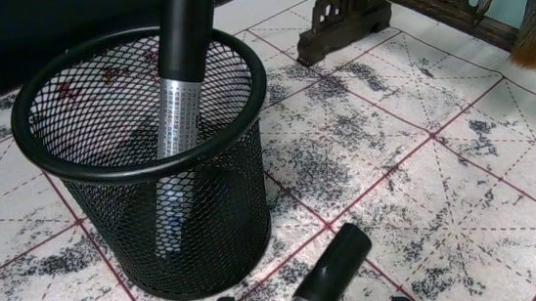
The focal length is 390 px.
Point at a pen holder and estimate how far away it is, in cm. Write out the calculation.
Pixel: (85, 116)
Opposite edges: (136, 30), (144, 289)
Apparent span = sqrt((144 - 136)^2 + (289 - 30)^2) = 259 px
Real span ≈ 12.1 cm
Distance from the camera = focal length * real span / apparent span = 390 * 12.1 / 259 = 18.2 cm
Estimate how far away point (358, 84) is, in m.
0.296
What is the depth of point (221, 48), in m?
0.168
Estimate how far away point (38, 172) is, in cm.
23.9
